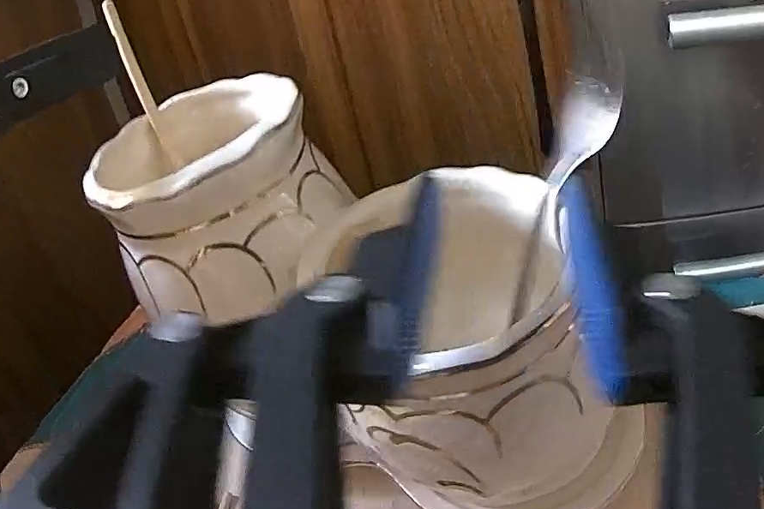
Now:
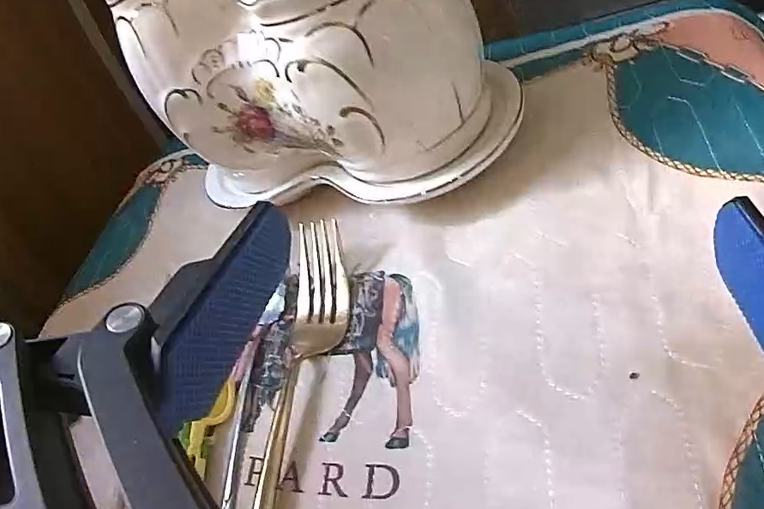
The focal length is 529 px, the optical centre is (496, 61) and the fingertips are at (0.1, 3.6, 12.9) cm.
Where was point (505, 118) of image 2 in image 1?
[624, 456]
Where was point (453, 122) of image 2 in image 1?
[569, 475]
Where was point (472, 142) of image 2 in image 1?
[580, 481]
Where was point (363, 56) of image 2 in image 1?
[488, 448]
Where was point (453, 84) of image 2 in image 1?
[584, 448]
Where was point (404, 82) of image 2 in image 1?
[527, 454]
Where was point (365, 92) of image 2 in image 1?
[478, 474]
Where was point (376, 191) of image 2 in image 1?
out of view
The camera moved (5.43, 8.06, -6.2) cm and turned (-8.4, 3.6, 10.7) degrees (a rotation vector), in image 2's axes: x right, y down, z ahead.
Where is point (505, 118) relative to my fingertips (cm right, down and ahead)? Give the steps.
Match in image 1: (624, 456)
Lens distortion: too large to triangulate
Depth by eye: about 22.8 cm
Right of the camera = (x - centre x) * depth / focal length = (505 - 496) * 22.8 / 529 = 0.4 cm
Down from the camera = (y - centre y) * depth / focal length = (118 - 61) * 22.8 / 529 = 2.5 cm
Offset = (right, down, depth) - fingertips = (0.4, 2.5, 22.8) - (0.1, 3.6, 12.9) = (0.3, -1.1, 9.9) cm
Between the fingers? no
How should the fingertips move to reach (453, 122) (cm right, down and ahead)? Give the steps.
Match in image 1: (569, 475)
Lens distortion: too large to triangulate
Depth by eye: about 21.1 cm
Right of the camera = (x - centre x) * depth / focal length = (453 - 496) * 21.1 / 529 = -1.7 cm
Down from the camera = (y - centre y) * depth / focal length = (122 - 61) * 21.1 / 529 = 2.4 cm
Offset = (right, down, depth) - fingertips = (-1.7, 2.4, 21.1) - (0.1, 3.6, 12.9) = (-1.8, -1.2, 8.2) cm
Between the fingers? no
